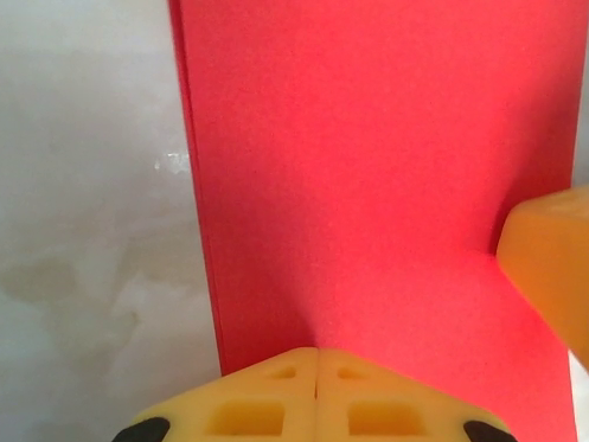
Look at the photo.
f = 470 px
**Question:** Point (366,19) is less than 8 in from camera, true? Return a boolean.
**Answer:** True

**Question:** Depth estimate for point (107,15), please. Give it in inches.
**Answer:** Around 2.8 in

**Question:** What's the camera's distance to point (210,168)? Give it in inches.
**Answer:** Around 3.1 in

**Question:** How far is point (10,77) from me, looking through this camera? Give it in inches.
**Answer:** Around 2.6 in

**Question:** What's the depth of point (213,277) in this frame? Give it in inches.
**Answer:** Around 3.3 in

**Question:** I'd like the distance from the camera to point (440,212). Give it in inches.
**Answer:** Around 4.0 in

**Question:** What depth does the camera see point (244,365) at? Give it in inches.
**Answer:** Around 3.5 in

